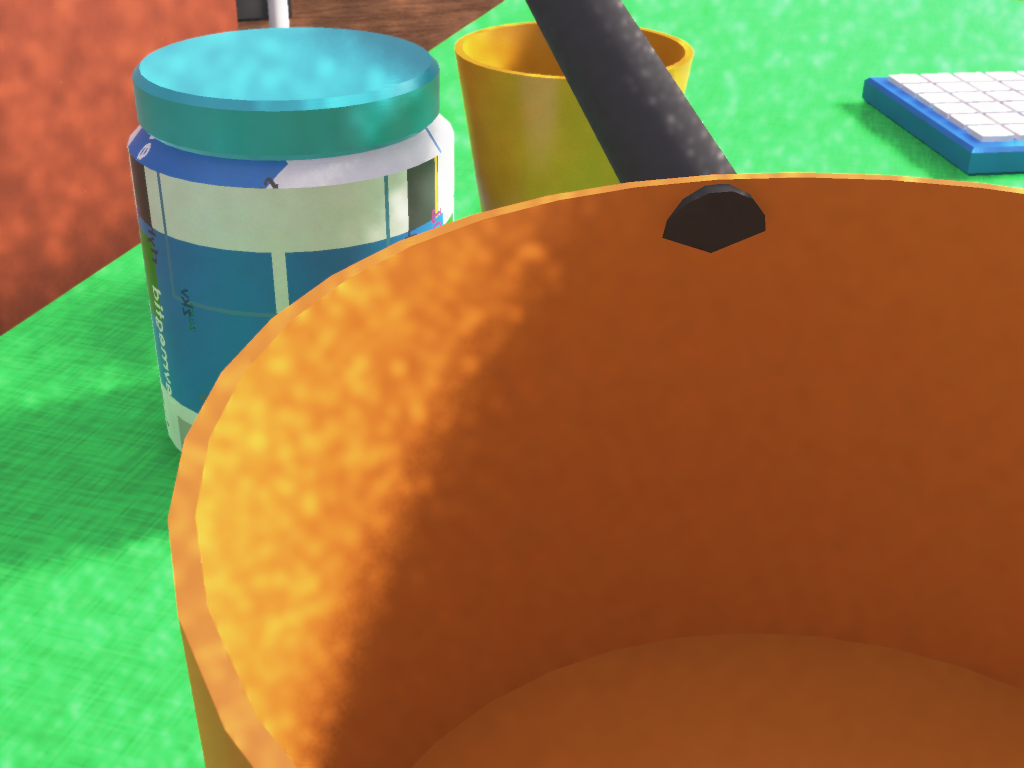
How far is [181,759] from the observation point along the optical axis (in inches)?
10.29

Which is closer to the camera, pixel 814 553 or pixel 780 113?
pixel 814 553

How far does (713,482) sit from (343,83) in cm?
13.5

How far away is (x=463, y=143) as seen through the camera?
0.63 m

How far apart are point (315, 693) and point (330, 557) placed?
0.02 meters

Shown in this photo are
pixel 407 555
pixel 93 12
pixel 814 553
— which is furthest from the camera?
pixel 93 12

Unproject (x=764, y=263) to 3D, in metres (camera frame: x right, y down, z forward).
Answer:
(0.051, -0.024, 0.250)

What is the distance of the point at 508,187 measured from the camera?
1.476 feet

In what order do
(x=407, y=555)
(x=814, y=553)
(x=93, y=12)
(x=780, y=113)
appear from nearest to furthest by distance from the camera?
(x=407, y=555) → (x=814, y=553) → (x=780, y=113) → (x=93, y=12)

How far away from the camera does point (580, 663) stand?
0.929 ft

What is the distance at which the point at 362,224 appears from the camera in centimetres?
31.2

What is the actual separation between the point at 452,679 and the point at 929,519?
109 mm

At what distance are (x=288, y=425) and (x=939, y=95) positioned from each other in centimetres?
55.7

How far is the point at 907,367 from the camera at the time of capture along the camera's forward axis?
0.846ft

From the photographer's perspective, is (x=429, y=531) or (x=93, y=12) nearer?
(x=429, y=531)

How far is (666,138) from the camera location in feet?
0.84

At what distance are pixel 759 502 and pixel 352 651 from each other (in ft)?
0.33

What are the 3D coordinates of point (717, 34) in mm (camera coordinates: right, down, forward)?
(139, -236, 843)

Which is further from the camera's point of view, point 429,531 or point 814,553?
point 814,553

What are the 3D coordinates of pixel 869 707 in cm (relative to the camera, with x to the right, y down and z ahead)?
(7.8, 7.1, 27.2)

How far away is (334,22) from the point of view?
2609 millimetres

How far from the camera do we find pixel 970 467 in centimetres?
26.3

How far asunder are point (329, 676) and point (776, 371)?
0.11 meters
